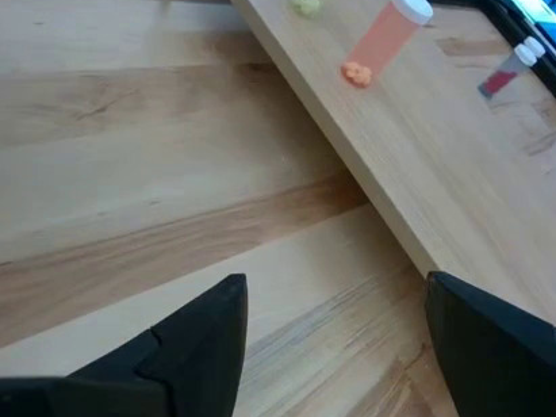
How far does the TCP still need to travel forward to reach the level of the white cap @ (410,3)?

18.1 cm.

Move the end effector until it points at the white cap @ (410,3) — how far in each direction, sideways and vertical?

Right 5.5 cm and up 8.5 cm.

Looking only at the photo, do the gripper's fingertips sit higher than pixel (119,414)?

Yes.

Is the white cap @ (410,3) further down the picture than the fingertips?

No.

